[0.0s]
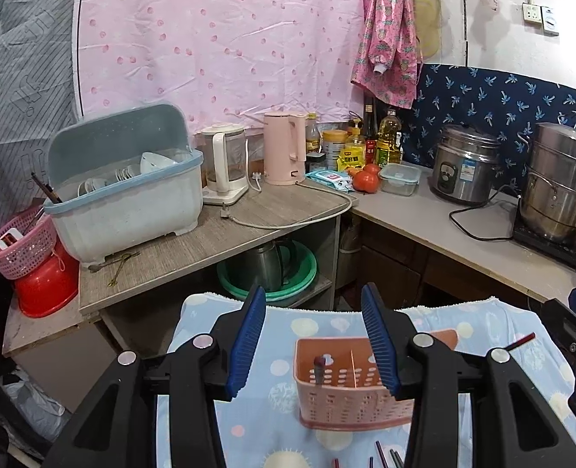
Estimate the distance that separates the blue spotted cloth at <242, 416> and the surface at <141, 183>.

47.4 cm.

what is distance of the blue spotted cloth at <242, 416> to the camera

31.8 cm.

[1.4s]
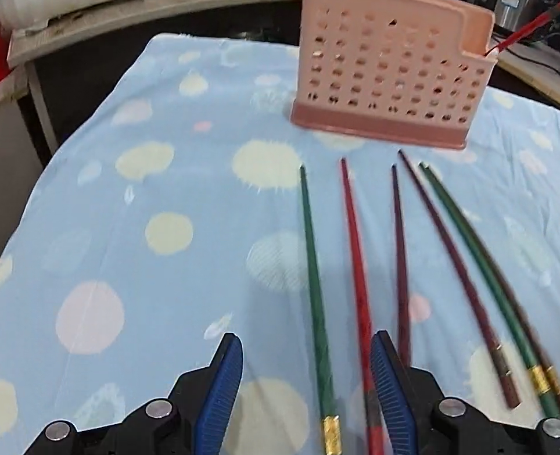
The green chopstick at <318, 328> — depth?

19.3 cm.

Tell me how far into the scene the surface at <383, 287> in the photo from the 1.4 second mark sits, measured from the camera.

21.6 cm.

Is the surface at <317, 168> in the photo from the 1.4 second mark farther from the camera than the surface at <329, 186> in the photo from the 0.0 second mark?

No.

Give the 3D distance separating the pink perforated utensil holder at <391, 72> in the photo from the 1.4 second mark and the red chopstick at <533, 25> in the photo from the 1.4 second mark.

15.1 cm.

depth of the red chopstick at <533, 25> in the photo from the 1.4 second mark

22.6 cm.

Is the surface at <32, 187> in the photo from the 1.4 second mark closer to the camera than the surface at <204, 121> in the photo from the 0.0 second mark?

Yes.

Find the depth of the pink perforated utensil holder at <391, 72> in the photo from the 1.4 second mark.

28.7 cm.

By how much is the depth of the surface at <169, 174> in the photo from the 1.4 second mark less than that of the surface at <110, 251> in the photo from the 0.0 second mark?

25.6 cm.

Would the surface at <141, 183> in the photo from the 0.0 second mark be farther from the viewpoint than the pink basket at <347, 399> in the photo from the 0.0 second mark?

Yes.

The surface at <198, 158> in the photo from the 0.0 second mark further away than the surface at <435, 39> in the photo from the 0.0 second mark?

No.

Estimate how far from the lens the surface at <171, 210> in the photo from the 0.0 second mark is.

58.5 cm.

